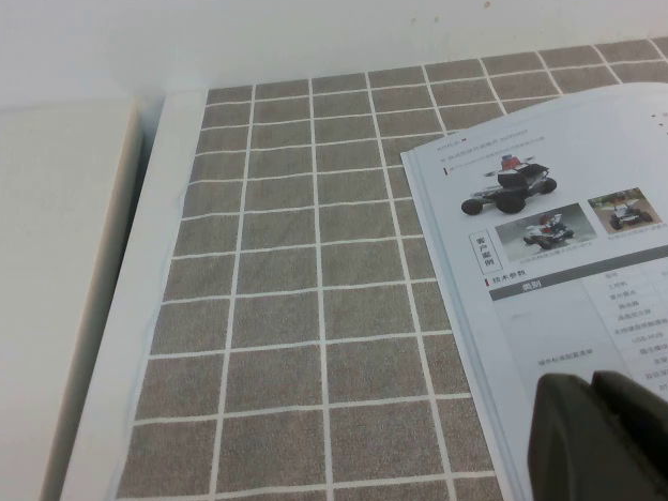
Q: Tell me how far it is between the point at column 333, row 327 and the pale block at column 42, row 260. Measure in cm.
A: 20.9cm.
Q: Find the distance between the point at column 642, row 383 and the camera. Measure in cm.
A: 29.2cm.
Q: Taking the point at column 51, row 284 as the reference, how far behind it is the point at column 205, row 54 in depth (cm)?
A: 17.1cm.
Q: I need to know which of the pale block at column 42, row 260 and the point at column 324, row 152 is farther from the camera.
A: The point at column 324, row 152.
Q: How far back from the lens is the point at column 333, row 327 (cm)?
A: 35.0cm.
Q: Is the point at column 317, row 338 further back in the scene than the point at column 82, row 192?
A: Nope.
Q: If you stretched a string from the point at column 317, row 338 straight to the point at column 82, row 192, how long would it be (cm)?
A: 24.4cm.
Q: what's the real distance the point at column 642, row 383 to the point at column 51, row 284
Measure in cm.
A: 33.6cm.
